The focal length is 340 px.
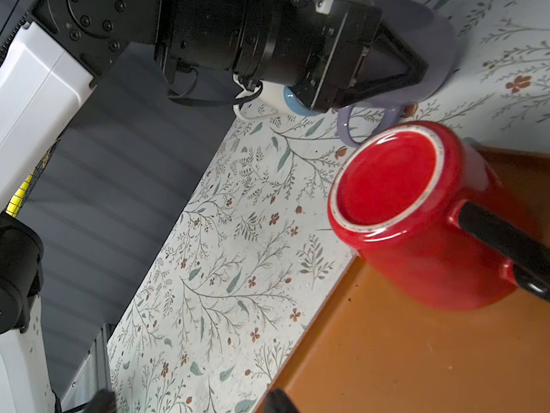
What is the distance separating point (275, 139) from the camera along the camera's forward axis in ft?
1.755

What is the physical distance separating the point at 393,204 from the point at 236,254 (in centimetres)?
28.2

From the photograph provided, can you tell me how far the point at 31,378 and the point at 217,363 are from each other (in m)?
0.206

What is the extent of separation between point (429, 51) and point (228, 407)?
35.4 cm

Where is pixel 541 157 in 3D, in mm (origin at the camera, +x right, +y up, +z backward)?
(154, 27, -254)

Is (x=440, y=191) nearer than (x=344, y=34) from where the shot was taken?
Yes

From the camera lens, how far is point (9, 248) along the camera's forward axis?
10.89 inches

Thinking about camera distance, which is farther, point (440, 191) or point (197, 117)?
point (197, 117)

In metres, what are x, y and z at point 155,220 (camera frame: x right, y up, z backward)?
(-0.269, -0.030, -0.724)

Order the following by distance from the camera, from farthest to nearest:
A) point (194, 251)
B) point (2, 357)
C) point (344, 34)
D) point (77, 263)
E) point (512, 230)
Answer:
point (77, 263), point (194, 251), point (2, 357), point (344, 34), point (512, 230)

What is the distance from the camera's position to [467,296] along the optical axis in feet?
0.771

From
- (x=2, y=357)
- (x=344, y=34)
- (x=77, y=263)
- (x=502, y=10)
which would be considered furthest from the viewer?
(x=77, y=263)

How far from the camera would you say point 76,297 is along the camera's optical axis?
67.0cm

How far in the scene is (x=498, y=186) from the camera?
0.718 feet

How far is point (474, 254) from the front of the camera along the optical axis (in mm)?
214

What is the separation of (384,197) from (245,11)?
0.146 meters

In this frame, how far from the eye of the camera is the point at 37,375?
12.88 inches

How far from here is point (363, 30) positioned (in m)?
0.243

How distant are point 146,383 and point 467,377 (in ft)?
1.348

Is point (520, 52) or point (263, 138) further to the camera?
point (263, 138)

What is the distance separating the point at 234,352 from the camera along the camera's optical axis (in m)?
0.377

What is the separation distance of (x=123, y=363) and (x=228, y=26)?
544mm

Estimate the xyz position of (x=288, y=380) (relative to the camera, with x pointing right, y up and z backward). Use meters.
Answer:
(0.008, -0.141, -0.305)
